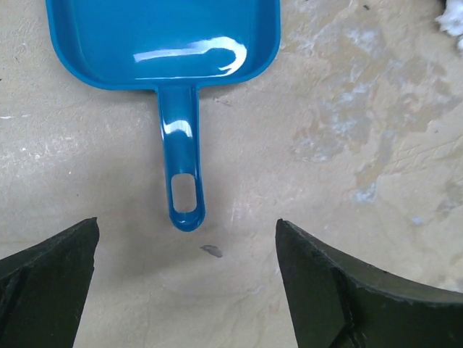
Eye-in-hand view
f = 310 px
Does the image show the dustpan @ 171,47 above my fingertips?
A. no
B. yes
B

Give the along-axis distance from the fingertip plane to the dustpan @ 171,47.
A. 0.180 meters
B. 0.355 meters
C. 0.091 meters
C

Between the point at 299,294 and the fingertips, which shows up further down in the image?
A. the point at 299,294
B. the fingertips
A

